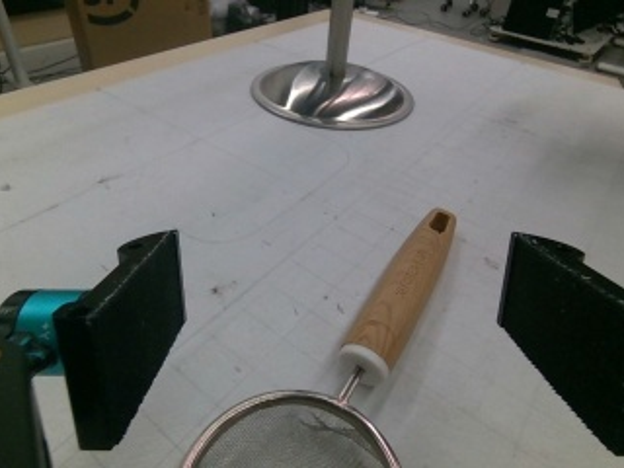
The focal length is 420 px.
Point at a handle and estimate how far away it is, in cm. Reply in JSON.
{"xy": [377, 340], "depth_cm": 16.2}
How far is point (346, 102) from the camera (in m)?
0.361
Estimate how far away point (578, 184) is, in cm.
30.0
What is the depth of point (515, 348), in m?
0.188
